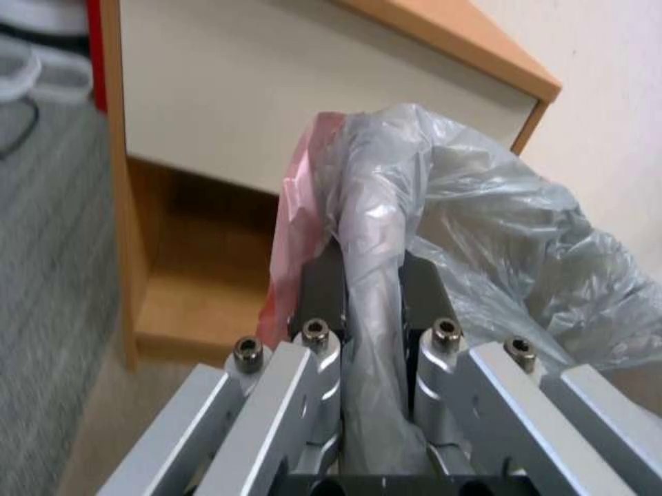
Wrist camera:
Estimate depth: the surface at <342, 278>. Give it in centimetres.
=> Roughly 10.7 centimetres.
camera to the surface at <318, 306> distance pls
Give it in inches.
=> Close to 4.0 inches.
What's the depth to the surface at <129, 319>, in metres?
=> The depth is 0.416 metres.
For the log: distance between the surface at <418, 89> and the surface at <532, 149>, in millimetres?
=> ~651 millimetres
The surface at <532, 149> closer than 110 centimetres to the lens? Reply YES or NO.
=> YES
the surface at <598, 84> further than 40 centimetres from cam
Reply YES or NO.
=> YES
